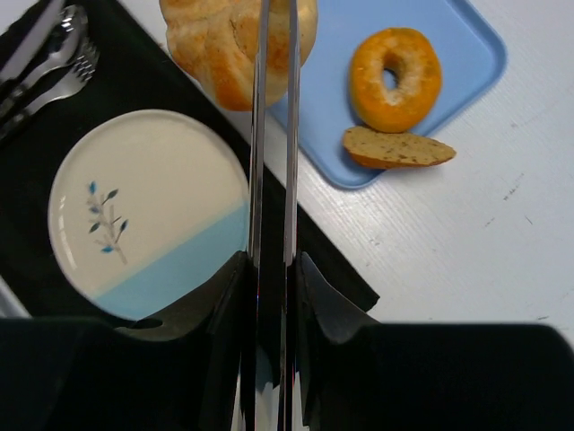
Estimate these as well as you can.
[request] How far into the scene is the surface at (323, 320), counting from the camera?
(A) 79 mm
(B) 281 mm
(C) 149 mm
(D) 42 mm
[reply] (A) 79 mm
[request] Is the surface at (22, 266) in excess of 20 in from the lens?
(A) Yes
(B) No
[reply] (B) No
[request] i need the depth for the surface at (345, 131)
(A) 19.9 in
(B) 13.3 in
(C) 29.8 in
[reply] (B) 13.3 in
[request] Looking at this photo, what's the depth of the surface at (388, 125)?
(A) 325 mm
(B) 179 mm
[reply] (A) 325 mm
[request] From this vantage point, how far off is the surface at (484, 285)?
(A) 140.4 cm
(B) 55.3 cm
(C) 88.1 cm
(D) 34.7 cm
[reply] (D) 34.7 cm
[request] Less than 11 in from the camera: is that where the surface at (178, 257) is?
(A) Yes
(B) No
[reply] (B) No
